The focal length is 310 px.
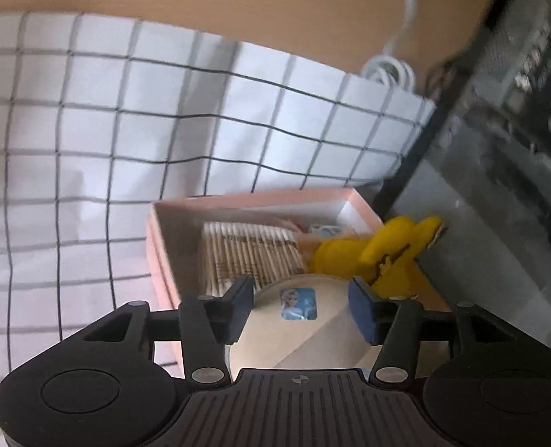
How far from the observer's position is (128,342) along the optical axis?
0.071 m

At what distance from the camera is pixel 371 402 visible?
0.052m

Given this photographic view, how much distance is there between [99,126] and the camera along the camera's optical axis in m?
0.198

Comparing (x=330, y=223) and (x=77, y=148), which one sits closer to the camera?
(x=77, y=148)

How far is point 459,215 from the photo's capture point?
0.251m

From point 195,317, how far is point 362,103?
0.228 meters

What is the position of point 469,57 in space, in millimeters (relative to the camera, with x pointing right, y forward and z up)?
(172, 212, 149)

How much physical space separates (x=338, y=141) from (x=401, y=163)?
3.19 inches

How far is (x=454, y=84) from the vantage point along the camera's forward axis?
23.4 cm

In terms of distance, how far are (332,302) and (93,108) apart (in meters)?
0.207

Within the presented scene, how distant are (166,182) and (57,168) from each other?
9.4cm

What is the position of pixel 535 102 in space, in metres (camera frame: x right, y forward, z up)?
(0.204, 0.170, 0.095)

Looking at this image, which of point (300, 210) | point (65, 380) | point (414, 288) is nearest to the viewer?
point (65, 380)

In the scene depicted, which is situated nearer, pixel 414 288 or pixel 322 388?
pixel 322 388

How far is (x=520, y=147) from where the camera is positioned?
190 mm

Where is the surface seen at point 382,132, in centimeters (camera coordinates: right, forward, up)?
(10.0, 27.3, 8.5)

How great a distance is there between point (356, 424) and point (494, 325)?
5.5 cm

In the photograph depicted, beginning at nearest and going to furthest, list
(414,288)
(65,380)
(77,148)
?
(65,380) → (77,148) → (414,288)

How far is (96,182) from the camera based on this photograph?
0.219m

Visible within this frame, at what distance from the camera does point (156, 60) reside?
19.1 cm

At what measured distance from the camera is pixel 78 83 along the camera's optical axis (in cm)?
17.6

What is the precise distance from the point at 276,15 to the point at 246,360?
0.781ft

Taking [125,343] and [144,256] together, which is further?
[144,256]
